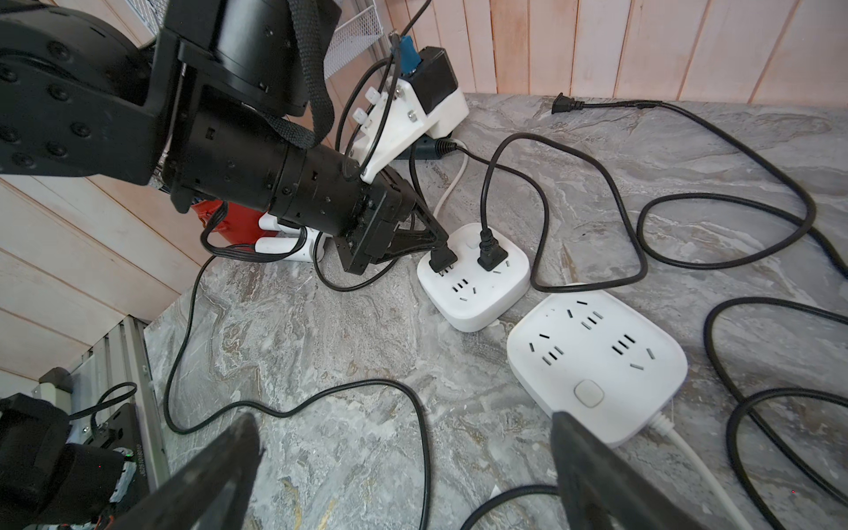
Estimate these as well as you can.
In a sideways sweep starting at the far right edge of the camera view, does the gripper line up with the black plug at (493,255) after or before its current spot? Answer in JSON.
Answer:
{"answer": "before"}
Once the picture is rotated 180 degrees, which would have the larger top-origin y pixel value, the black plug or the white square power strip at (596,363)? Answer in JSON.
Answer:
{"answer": "the black plug"}
